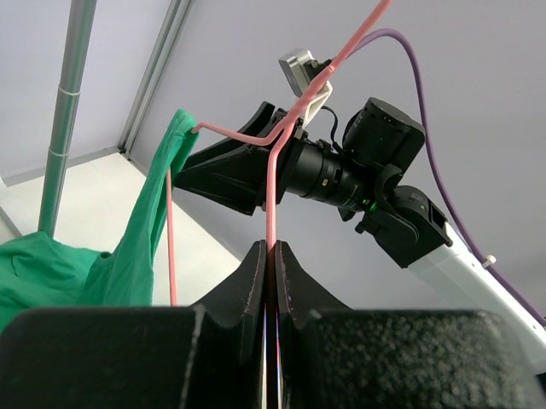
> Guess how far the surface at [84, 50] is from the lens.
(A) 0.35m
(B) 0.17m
(A)
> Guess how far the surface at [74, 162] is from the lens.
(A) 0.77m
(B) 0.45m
(A)
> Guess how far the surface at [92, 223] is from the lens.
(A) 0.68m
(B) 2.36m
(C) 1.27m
(A)
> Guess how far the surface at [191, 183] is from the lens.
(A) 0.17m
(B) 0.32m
(B)
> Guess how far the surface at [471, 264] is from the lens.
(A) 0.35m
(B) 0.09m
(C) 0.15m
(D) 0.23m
(A)
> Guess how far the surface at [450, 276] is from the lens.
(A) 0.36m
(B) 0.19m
(A)
